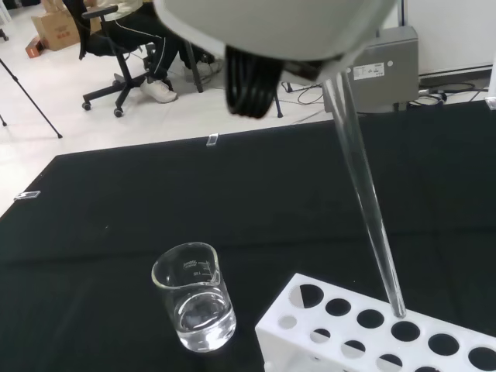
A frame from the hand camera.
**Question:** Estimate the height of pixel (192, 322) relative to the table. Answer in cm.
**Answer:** 4.4 cm

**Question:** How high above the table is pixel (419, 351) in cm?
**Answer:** 9.0 cm

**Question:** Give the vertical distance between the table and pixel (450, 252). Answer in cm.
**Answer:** 0.0 cm

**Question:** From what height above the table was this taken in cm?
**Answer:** 40.1 cm

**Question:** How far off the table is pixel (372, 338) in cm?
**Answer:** 9.0 cm

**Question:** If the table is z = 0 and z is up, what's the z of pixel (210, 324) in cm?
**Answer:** 3.6 cm

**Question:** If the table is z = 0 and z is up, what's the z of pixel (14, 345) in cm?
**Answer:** 0.0 cm

